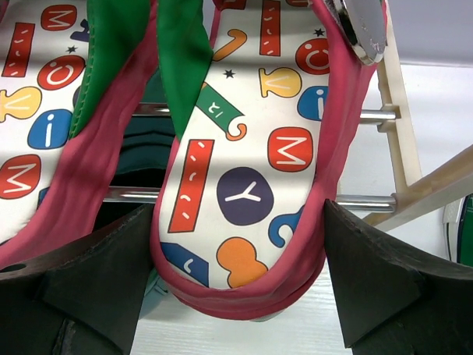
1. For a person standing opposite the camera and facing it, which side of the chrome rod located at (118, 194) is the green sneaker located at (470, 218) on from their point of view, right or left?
left
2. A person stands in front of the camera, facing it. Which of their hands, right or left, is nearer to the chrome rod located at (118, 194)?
right
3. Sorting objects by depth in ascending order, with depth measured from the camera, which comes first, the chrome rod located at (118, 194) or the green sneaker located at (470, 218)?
the chrome rod
